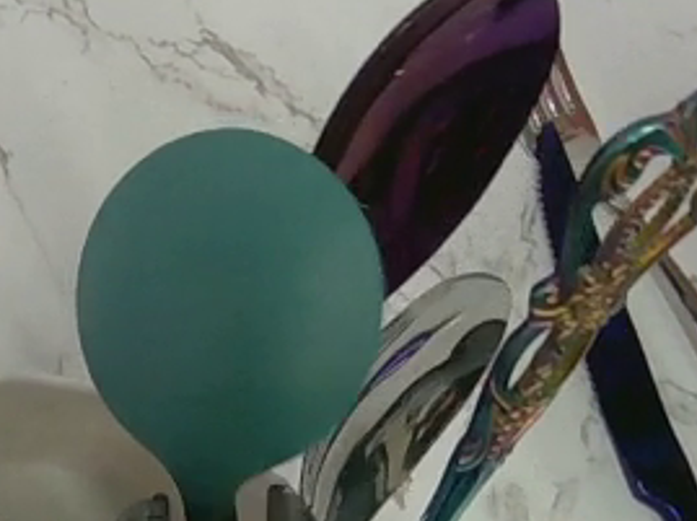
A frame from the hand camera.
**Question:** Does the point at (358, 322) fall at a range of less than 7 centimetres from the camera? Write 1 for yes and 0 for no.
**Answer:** 0

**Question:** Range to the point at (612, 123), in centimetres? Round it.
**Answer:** 34

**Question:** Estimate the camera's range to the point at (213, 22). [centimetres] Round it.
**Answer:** 31

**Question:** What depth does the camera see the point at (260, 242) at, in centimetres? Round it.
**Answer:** 13

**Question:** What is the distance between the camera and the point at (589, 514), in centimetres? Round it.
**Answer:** 29

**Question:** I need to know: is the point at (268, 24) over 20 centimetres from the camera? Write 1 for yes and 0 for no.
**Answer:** 1

